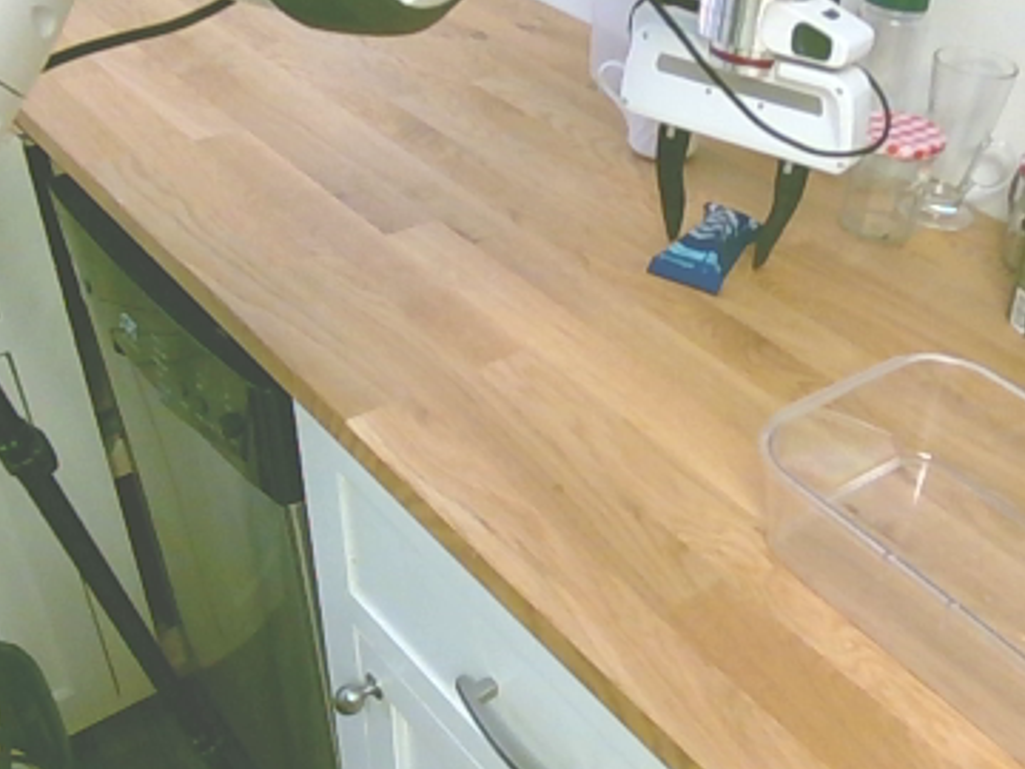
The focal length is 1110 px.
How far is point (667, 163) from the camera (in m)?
0.91
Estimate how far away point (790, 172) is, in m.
0.86
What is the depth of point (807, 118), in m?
0.82
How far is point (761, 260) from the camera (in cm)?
90.1
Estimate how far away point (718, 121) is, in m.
0.86
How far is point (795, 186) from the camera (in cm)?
86.0
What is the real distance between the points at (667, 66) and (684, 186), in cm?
10.1
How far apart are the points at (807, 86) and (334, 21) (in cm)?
50.6
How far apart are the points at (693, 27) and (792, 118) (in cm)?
10.5
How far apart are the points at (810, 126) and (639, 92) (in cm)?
14.7
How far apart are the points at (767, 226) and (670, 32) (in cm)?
16.6
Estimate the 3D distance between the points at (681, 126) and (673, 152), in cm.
2.3
